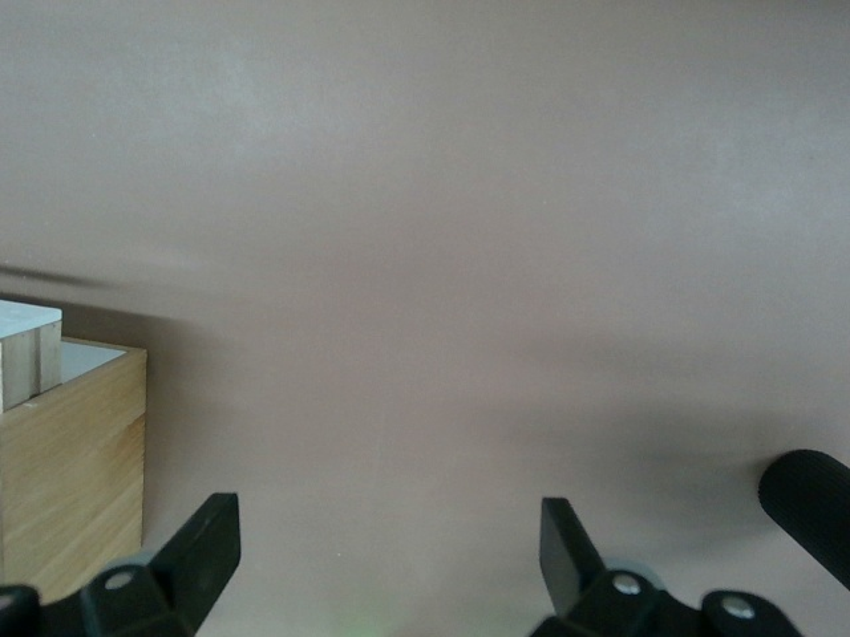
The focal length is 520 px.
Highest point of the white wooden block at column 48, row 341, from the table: 140 mm.
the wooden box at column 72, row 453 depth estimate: 457 mm.
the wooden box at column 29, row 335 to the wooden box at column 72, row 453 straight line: 123 mm.
